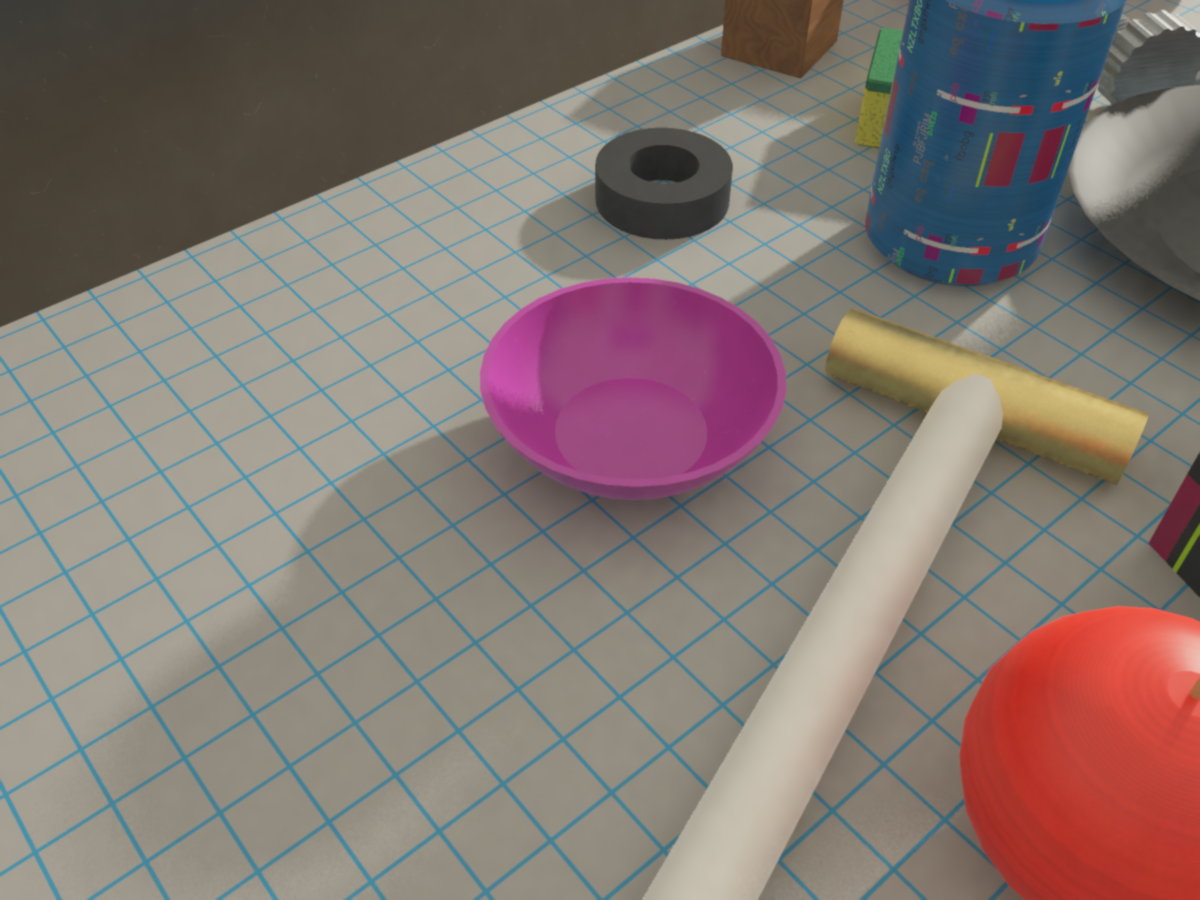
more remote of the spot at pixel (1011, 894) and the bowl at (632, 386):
The bowl at (632, 386).
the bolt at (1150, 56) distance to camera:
54.8 centimeters.
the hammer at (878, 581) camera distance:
34.1 centimeters.
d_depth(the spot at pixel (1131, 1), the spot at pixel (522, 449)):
29.4 centimeters.
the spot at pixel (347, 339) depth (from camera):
45.6 centimeters.
